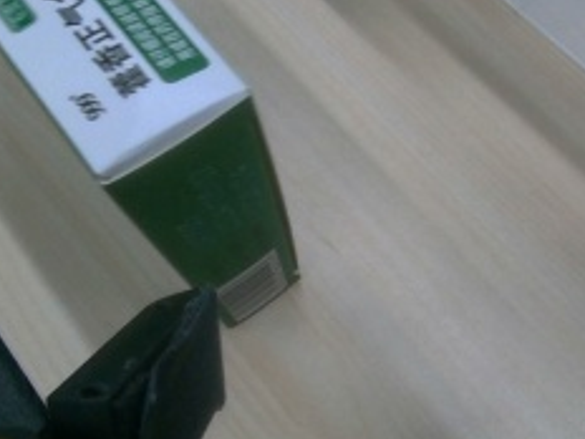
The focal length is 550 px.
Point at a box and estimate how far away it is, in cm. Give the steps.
Location: (144, 97)
Edges: (83, 160), (221, 58)
Size in pixels = sqrt((221 - 83)**2 + (160 - 58)**2) = 172 px
True size ~ 2.7 cm
Distance = focal length * true size / size in pixels = 550 * 2.7 / 172 = 8.6 cm
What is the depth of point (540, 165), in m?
0.197
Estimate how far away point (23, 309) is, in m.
0.163
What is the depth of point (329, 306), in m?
0.172
